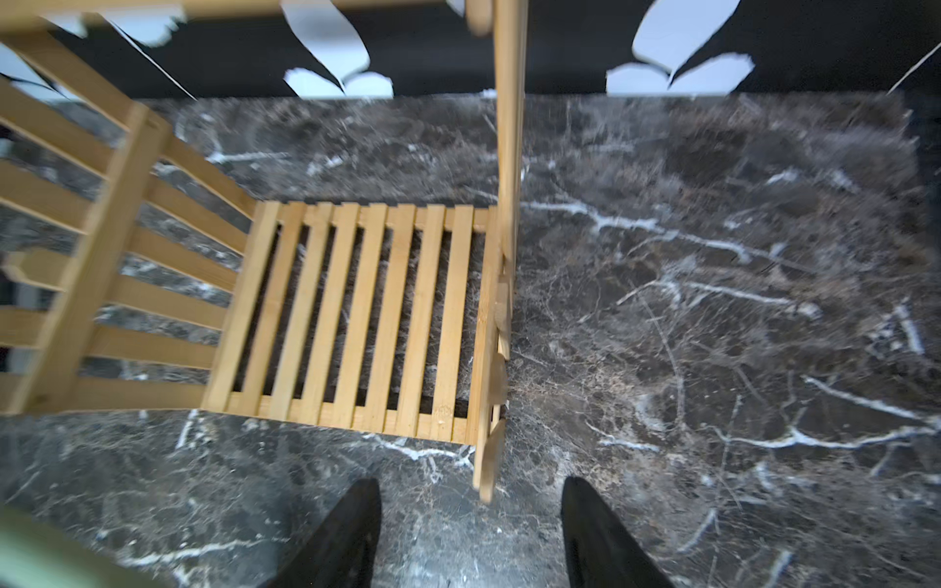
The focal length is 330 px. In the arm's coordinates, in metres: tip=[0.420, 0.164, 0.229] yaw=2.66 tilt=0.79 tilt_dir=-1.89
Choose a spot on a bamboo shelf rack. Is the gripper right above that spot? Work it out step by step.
Bamboo shelf rack: at (89, 280)
Spot straight below the gripper: (489, 462)
Gap right in the image: about -0.268 m
Gap up in the image: about 0.097 m
Image right, in the arm's axes = (cos(yaw), sin(yaw)) = (cos(2.66), sin(2.66)) = (-0.886, 0.463)
Image up, in the arm's axes = (-sin(yaw), cos(yaw)) = (-0.463, -0.886)
Move = gap right * image right + gap up * image up = -0.268 * (-0.886, 0.463) + 0.097 * (-0.463, -0.886) = (0.193, -0.210) m
Target = tip + move = (0.420, 0.164) + (0.193, -0.210) = (0.613, -0.046) m
Distance to move = sqrt(0.193^2 + (-0.210)^2) = 0.285 m
Lined up (within 0.02 m)? 0.285 >= 0.02, so no
